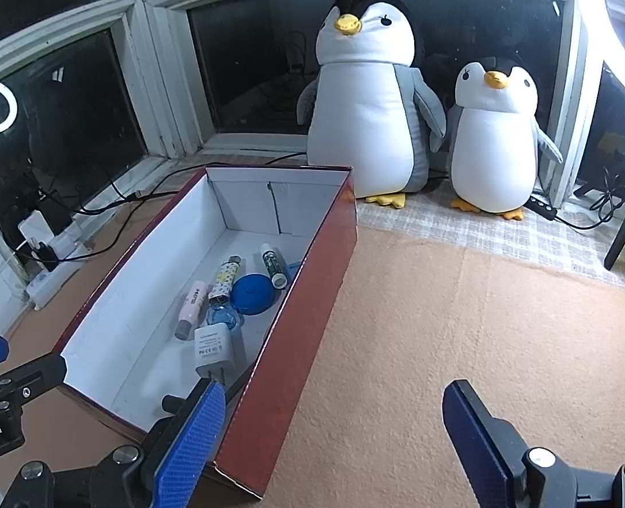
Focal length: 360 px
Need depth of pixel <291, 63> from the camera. 559 millimetres
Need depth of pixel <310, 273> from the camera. 281 millimetres
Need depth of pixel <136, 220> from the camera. 558 millimetres
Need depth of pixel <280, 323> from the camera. 234 millimetres
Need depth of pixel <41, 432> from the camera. 276 millimetres
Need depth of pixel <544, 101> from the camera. 408 millimetres
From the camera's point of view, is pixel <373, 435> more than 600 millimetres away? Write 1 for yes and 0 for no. 0
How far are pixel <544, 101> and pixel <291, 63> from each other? 415 millimetres
